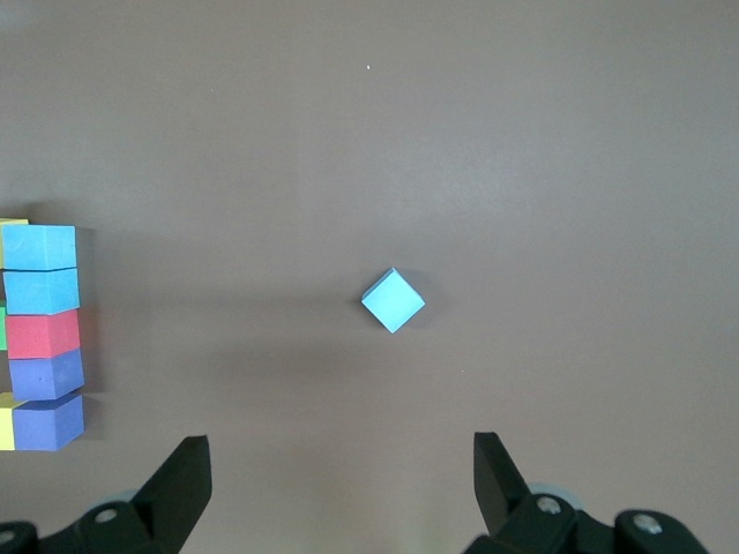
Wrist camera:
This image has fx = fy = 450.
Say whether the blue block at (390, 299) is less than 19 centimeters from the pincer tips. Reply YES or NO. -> NO.
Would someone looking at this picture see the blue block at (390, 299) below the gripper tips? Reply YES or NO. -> NO.
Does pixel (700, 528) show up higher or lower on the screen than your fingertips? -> Lower.
